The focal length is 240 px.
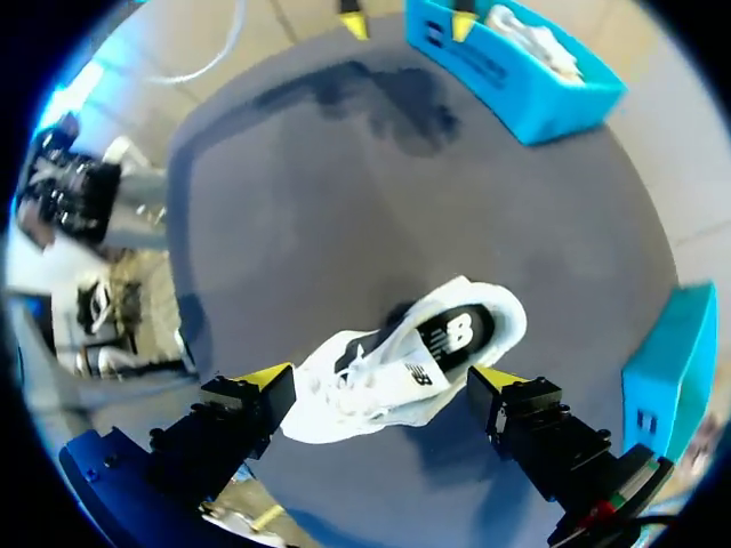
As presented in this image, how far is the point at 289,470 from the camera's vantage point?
0.878 feet

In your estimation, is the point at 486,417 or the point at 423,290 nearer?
the point at 486,417

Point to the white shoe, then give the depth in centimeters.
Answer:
(411, 370), 17.6 centimeters

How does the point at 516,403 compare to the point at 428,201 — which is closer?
the point at 516,403

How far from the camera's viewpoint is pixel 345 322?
28.4cm

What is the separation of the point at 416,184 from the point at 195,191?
409mm

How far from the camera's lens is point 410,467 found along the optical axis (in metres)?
0.255

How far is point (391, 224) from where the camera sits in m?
0.291

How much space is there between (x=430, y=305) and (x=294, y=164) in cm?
28.7

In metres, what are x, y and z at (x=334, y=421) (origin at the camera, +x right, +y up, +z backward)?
(-0.044, -0.131, -0.193)

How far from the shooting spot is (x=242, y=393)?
0.069 m

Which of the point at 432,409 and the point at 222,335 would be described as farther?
the point at 222,335

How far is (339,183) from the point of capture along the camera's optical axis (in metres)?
0.304

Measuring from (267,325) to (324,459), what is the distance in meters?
0.209

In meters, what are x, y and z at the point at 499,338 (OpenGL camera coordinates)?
(0.099, -0.049, -0.181)

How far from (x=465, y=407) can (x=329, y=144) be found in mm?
410

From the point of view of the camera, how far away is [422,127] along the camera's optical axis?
0.301 metres

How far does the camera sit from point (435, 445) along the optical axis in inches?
10.07
